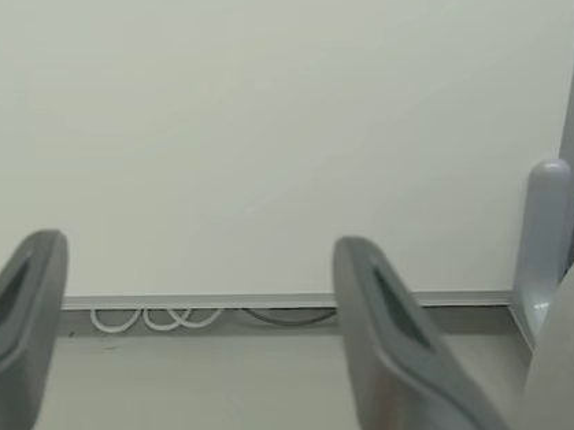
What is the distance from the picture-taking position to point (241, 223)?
736 mm

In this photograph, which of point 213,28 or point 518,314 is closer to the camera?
point 213,28

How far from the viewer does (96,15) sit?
24.40 inches

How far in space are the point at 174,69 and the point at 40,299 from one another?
0.585 m

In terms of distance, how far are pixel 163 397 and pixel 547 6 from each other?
0.556 m

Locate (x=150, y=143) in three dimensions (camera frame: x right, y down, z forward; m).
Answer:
(-0.143, -0.075, 0.687)

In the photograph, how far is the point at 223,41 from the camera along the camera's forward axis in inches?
24.94

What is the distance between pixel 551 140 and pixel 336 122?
210 millimetres

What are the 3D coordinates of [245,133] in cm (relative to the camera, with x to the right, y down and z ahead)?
(-4.3, -8.3, 68.1)

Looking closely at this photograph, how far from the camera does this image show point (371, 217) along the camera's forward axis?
2.402ft

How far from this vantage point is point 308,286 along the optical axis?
2.555 feet

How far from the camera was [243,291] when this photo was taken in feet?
2.571

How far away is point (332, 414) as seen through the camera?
2.402 feet

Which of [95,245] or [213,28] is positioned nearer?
[213,28]

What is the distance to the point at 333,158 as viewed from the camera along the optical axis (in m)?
0.696

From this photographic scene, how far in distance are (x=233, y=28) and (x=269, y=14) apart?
35mm

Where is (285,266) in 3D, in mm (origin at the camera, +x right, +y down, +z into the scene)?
(-4, 58, 765)

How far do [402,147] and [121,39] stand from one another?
0.972ft

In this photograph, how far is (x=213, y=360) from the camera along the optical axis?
809 millimetres

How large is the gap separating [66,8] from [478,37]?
383mm

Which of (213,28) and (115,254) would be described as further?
(115,254)
